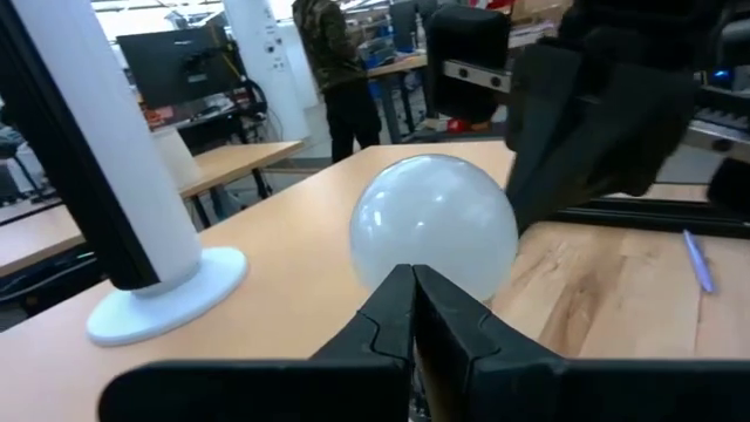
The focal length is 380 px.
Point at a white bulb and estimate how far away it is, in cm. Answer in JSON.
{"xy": [434, 218], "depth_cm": 11.9}
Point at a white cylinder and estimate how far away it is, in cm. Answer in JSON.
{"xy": [61, 22], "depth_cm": 52.4}
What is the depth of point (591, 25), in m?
0.174
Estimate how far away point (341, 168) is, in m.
1.284
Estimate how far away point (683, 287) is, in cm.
45.4
